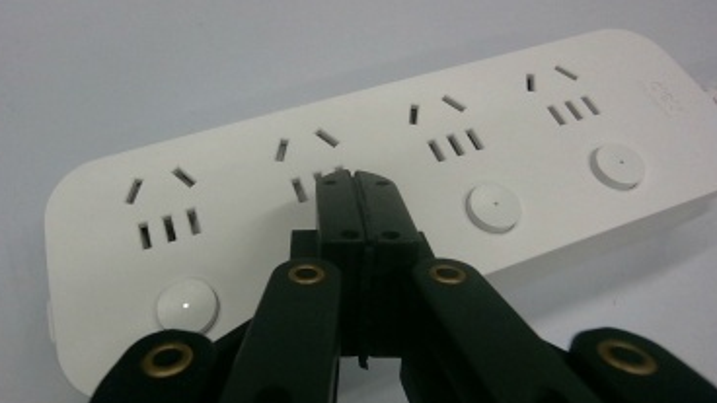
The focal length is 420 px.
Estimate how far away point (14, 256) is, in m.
0.142
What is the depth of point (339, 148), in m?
0.124
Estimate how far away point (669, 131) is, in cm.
13.1
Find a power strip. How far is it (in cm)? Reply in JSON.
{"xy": [540, 145], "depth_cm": 12.6}
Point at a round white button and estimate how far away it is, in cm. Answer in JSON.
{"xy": [493, 205], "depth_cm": 11.5}
